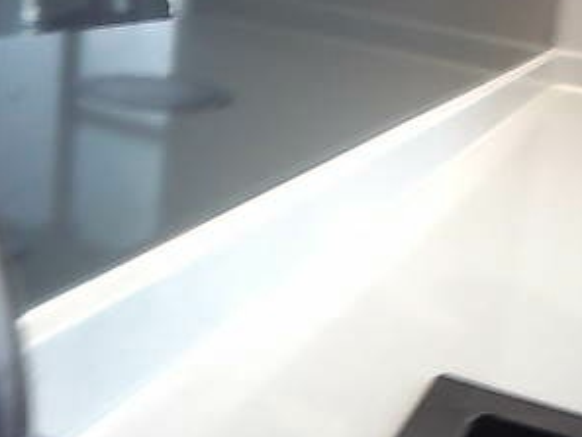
(1) distance camera pixel column 63, row 173
Tell me briefly.
Solution: I'd estimate 35.1 centimeters.
(2) the depth at pixel column 204, row 181? Tell me briefly.
Solution: Roughly 44.9 centimeters.
(3) Which sits in front relative to the camera, pixel column 535, row 283 or pixel column 218, row 16? Tell me briefly.
Solution: Pretty sure it's pixel column 218, row 16.
(4) Is pixel column 71, row 85 located more distant from the camera compared to pixel column 432, row 206?
Solution: Nope.
